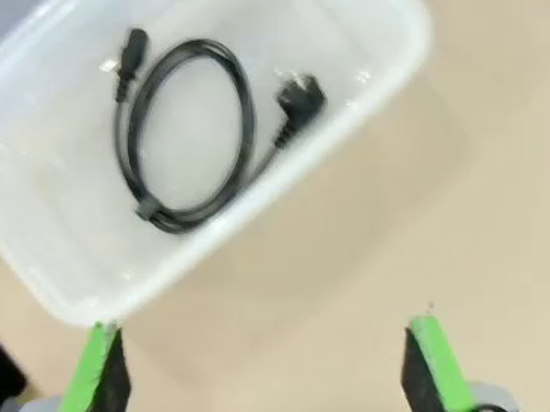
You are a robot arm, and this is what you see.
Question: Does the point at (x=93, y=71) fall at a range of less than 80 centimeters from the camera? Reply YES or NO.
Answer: YES

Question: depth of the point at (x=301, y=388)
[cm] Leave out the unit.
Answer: 44.7

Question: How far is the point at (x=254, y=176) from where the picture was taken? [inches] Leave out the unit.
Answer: 17.5

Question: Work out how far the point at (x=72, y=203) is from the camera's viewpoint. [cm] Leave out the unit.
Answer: 44.6

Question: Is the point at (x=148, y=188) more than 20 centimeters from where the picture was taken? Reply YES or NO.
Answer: YES

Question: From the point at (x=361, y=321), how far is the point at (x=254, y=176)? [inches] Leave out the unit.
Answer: 5.9

